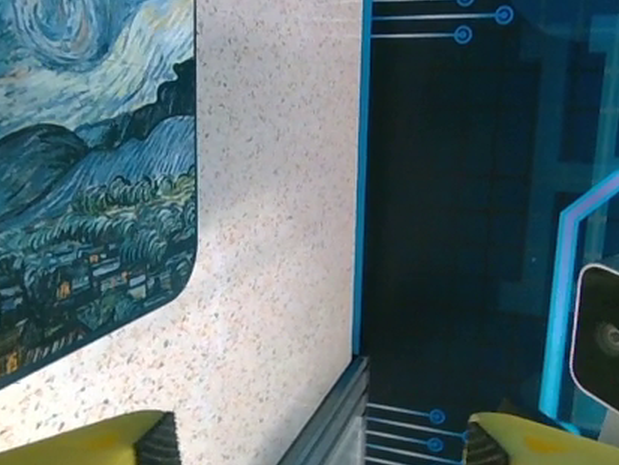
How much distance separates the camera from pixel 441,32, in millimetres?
605 millimetres

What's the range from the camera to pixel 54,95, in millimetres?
111 millimetres

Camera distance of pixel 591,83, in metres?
0.564 metres

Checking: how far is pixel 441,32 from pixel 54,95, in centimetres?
55.9 centimetres

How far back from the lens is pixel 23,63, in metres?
0.103 metres

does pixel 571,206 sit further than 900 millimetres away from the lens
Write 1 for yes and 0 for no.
0

